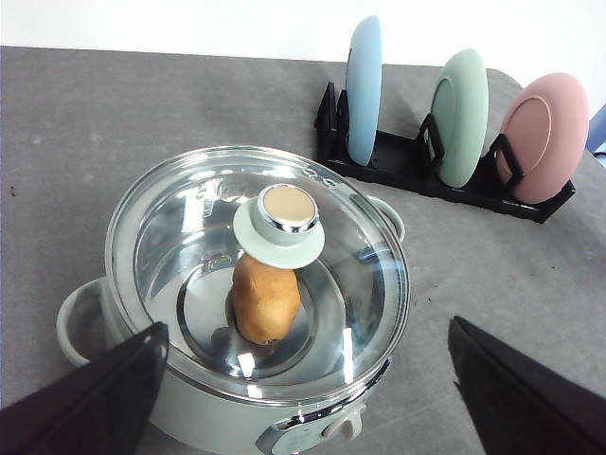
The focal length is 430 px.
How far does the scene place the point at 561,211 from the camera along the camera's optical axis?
30.69 inches

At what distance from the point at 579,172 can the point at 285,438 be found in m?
0.857

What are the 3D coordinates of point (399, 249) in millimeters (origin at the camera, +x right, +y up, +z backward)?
(77, -21, -396)

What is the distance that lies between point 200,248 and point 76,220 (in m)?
0.158

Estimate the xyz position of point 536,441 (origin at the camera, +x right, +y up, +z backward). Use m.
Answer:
(0.044, -0.042, -0.086)

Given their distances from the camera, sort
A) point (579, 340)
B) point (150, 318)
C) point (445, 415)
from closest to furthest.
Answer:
point (150, 318) < point (445, 415) < point (579, 340)

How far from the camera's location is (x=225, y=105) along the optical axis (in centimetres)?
68.9

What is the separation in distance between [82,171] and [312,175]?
0.987 ft

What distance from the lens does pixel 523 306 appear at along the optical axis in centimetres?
59.6

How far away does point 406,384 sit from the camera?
467 millimetres

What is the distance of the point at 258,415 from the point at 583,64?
4.321 feet

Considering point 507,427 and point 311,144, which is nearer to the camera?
point 507,427

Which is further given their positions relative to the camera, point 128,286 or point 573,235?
point 573,235

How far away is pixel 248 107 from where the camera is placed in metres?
0.704

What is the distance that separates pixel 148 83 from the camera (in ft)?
2.187

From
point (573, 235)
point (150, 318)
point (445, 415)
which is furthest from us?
point (573, 235)

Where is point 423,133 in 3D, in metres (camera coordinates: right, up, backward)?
(0.181, 0.156, -0.718)

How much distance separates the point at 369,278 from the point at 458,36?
771 mm

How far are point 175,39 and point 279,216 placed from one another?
0.561m

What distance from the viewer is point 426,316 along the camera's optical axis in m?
0.535

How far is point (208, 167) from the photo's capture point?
39.6 cm

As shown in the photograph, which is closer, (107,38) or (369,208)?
(369,208)

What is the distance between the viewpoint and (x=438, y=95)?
661mm
